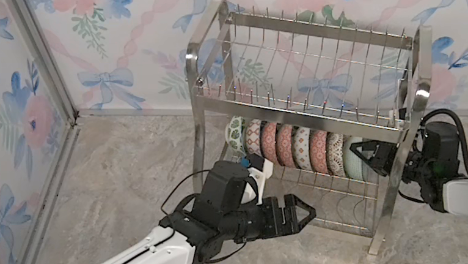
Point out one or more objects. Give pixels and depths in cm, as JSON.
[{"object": "blue triangle pattern bowl", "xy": [253, 127], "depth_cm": 102.7}, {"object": "black floral bowl", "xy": [319, 156], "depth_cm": 99.9}, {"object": "mint green bowl", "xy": [355, 167], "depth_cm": 99.1}, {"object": "steel two-tier dish rack", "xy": [330, 106], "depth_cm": 127.0}, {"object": "green geometric pattern bowl", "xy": [302, 134], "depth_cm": 101.7}, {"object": "black floral bowl", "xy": [269, 132], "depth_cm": 102.3}]
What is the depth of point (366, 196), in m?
1.028
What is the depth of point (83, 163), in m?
1.127
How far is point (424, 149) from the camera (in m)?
0.860
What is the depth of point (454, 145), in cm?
81.9
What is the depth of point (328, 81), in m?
1.204
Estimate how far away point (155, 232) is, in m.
0.607
